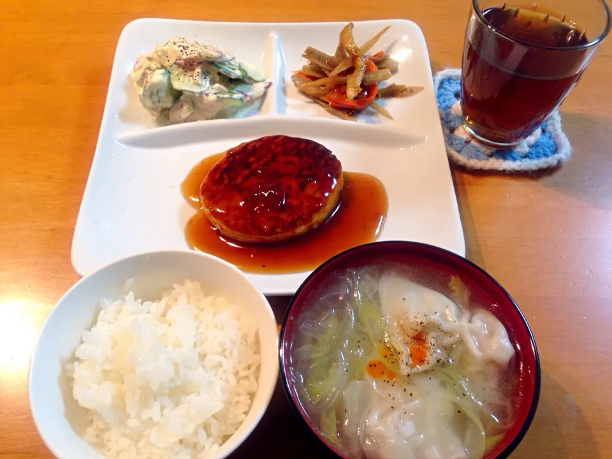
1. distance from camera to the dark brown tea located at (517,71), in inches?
That's 14.3in.
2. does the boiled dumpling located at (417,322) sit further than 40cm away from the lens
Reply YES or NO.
NO
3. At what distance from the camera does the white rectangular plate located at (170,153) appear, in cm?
Close to 41.1cm.
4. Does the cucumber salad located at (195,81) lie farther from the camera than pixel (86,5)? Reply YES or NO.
NO
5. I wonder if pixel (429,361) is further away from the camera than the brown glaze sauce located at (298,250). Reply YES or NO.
NO
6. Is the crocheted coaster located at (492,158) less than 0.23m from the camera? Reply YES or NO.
NO
